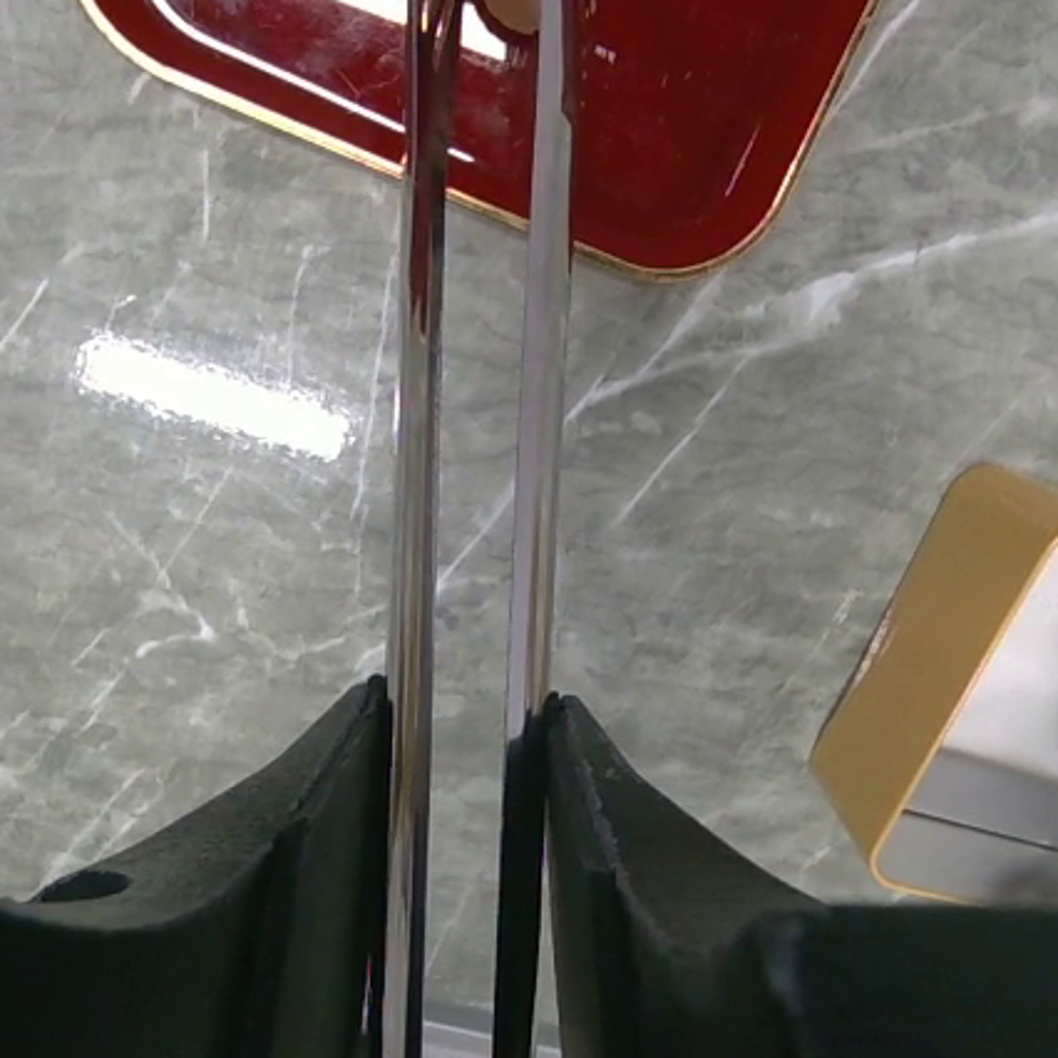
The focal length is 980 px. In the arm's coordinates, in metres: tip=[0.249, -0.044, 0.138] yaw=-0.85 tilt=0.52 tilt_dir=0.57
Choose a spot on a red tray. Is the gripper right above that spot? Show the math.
Red tray: at (706, 85)
Spot straight below the gripper: (450, 487)
Offset right in the image ≈ 0.062 m
Offset up in the image ≈ 0.101 m
Image right, in the arm's axes = (cos(yaw), sin(yaw)) = (cos(-0.85), sin(-0.85)) = (0.660, -0.751)
Image up, in the arm's axes = (-sin(yaw), cos(yaw)) = (0.751, 0.660)
Move = offset right × image right + offset up × image up = 0.062 × (0.660, -0.751) + 0.101 × (0.751, 0.660) = (0.117, 0.020) m
New position = tip + move = (0.249, -0.044) + (0.117, 0.020) = (0.366, -0.024) m
Distance to move = √(0.117² + 0.020²) = 0.119 m
Lined up (within 0.02 m)? 0.119 ≥ 0.02, so no
